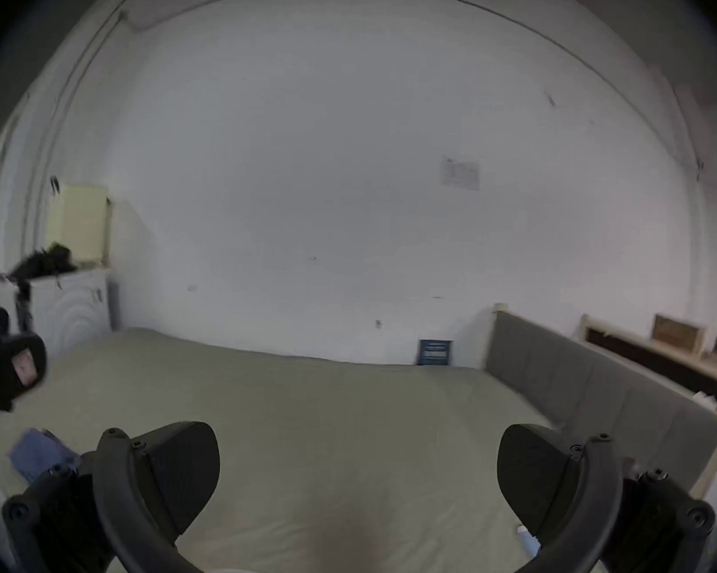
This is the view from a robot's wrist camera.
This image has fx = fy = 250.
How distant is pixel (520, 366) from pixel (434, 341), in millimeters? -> They're about 475mm apart.
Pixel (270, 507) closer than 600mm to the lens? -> Yes
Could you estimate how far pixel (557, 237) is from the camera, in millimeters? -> I'd estimate 1250mm.
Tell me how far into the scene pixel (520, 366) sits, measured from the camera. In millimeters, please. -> About 840mm.
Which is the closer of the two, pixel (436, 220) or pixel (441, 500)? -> Pixel (441, 500) is closer to the camera.
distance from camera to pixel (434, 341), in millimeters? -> 1235mm from the camera.
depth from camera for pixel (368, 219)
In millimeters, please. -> About 1125mm.
